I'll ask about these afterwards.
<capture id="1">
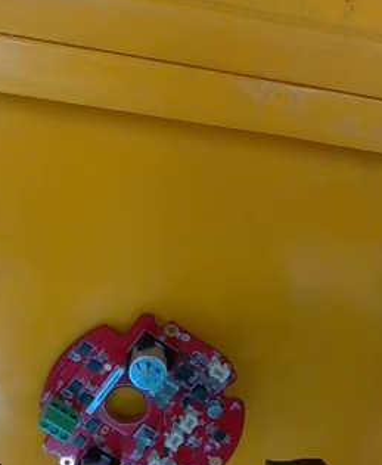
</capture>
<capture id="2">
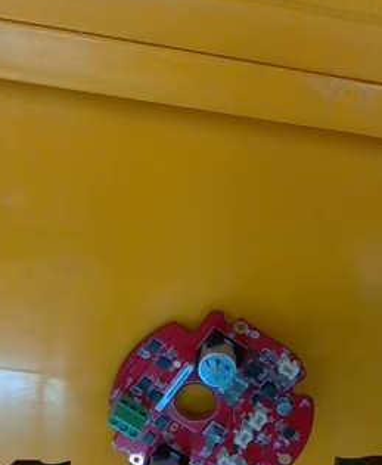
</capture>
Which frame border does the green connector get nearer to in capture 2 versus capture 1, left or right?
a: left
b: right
b
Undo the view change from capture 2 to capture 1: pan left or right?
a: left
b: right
a
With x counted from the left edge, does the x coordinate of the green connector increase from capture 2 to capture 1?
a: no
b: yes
a
